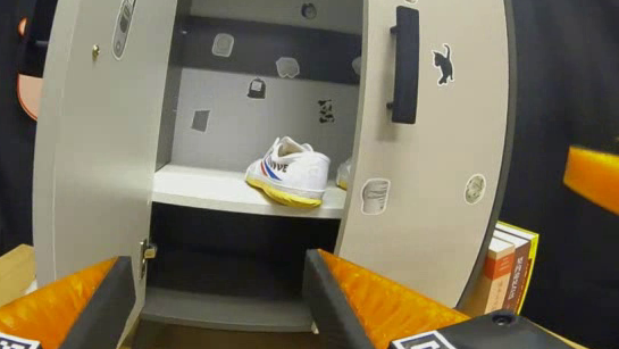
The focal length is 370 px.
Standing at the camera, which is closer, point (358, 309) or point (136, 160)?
point (358, 309)

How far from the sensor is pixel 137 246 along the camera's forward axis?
1.232 feet

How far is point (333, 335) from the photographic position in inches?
4.49

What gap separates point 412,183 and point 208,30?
0.504 m

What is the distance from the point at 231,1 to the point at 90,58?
0.554 meters

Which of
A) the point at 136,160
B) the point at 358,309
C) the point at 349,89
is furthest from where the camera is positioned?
the point at 349,89

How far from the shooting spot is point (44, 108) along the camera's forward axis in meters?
0.150

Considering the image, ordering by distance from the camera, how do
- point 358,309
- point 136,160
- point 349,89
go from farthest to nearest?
point 349,89 → point 136,160 → point 358,309

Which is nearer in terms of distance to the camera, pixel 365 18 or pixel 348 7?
pixel 365 18

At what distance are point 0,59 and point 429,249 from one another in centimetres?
109.1

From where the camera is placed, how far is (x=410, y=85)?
39.0 cm

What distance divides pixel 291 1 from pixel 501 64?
443 millimetres

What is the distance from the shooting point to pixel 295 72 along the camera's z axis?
0.696 meters

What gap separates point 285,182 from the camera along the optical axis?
430 millimetres

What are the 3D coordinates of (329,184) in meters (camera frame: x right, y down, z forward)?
(0.038, 0.022, 0.661)

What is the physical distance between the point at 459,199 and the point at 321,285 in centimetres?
37.9

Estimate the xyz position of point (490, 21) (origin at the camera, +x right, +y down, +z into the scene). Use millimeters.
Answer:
(276, -221, 436)

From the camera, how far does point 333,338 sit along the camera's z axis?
11.3cm

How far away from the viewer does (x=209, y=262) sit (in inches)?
24.65

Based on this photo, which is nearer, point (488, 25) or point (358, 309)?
point (358, 309)

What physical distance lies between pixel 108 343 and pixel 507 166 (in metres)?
0.487

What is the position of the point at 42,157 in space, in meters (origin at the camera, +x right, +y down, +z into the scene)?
(-0.138, -0.003, 0.154)

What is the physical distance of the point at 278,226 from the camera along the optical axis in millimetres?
703
